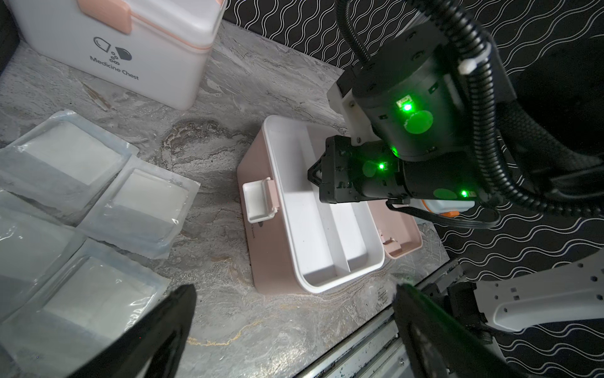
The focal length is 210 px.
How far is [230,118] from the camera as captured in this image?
419mm

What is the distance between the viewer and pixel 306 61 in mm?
688

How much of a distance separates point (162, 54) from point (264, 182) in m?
0.21

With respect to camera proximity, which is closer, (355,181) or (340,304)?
(355,181)

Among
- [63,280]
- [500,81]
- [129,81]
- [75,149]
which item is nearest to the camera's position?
[500,81]

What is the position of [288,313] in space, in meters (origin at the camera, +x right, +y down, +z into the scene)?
(-0.014, 0.192, 0.322)

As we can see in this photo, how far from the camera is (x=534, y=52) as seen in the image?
1.767 ft

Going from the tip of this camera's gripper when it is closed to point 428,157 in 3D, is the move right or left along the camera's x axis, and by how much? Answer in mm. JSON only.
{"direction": "right", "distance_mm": 81}

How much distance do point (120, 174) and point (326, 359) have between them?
0.39 meters

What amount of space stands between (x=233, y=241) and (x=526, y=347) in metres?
0.80

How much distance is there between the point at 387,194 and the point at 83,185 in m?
0.34

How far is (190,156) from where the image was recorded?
13.47 inches

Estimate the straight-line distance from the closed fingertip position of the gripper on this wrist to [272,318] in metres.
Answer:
0.26

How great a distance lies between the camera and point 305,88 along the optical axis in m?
0.62

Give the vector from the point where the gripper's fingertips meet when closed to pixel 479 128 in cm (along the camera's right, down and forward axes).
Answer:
(9.8, -7.6, 1.8)

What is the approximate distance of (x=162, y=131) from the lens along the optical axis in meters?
0.33

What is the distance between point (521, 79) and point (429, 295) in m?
0.54

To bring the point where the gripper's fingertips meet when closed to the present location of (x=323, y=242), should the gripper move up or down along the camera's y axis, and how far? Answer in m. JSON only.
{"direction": "down", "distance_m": 0.024}

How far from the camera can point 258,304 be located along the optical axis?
30.5 centimetres

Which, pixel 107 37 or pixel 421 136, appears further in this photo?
pixel 107 37

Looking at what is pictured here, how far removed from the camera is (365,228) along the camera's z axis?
0.30 meters

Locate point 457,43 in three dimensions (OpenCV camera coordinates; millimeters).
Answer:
(75, -60, 99)

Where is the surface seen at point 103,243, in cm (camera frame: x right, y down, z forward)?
(-22.0, 6.9, 24.0)

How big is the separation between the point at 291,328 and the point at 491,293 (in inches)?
13.57

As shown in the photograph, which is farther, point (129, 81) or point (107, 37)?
point (129, 81)

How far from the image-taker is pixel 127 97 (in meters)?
0.33

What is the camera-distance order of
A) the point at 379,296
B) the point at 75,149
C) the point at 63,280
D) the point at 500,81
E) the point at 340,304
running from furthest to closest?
the point at 379,296, the point at 340,304, the point at 75,149, the point at 63,280, the point at 500,81
